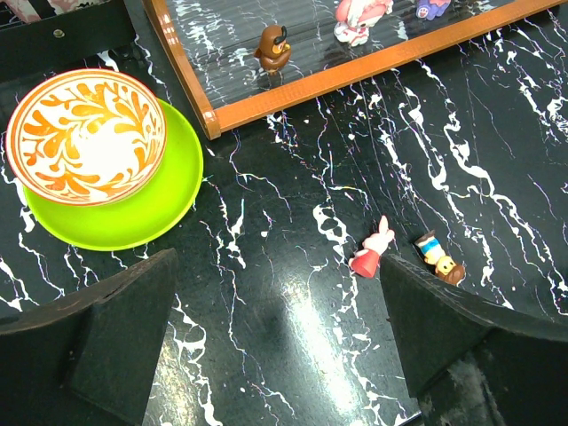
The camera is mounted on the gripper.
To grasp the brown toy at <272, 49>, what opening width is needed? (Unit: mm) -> About 30 mm, judging by the image.
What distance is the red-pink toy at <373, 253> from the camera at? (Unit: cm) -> It's roughly 30.6 cm from the lens.
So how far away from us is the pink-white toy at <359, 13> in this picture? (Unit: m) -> 0.314 m.
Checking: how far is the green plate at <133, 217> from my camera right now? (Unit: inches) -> It's roughly 12.0 in from the lens.
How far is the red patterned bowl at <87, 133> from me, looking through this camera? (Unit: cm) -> The red patterned bowl at <87, 133> sits about 30.0 cm away.
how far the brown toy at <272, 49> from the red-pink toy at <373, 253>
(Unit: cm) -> Best guess: 20.2 cm.
